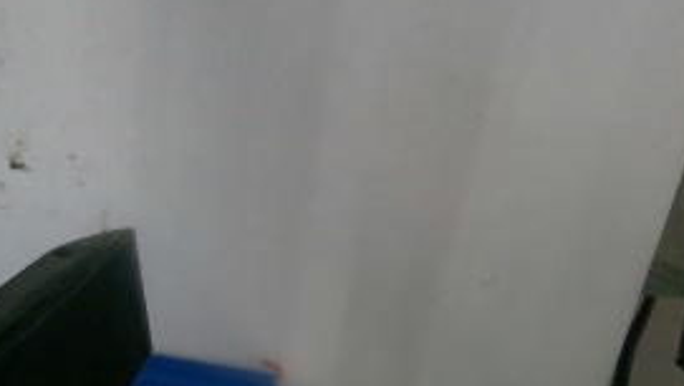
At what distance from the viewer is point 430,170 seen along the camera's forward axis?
20.7 centimetres

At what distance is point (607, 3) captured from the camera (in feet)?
0.603

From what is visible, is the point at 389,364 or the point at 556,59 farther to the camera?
the point at 389,364

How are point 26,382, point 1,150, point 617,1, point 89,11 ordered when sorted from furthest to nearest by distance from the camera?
point 1,150 > point 89,11 > point 617,1 > point 26,382

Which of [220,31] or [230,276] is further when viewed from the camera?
[230,276]

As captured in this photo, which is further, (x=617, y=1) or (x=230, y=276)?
(x=230, y=276)

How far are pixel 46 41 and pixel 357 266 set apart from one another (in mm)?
145

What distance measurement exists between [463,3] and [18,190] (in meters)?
0.190

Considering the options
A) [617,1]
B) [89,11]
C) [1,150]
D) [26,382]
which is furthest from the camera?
[1,150]

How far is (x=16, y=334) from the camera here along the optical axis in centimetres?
6.4

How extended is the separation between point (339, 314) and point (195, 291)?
6.2cm

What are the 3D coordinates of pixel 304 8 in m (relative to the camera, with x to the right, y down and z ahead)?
(-0.013, -0.064, 0.196)

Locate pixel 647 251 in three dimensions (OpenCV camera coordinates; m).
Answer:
(0.118, 0.022, 0.205)

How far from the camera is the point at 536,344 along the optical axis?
222 mm

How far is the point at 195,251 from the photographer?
0.228m

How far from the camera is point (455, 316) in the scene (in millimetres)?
223

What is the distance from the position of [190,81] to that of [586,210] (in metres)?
0.156

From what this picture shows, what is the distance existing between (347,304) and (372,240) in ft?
0.100

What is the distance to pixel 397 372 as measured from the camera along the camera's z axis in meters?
0.234

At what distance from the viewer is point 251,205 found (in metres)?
0.220

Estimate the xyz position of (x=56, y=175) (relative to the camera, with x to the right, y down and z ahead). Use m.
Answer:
(-0.116, -0.007, 0.226)

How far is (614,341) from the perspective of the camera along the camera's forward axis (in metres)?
0.218

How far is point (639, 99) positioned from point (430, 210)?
83mm
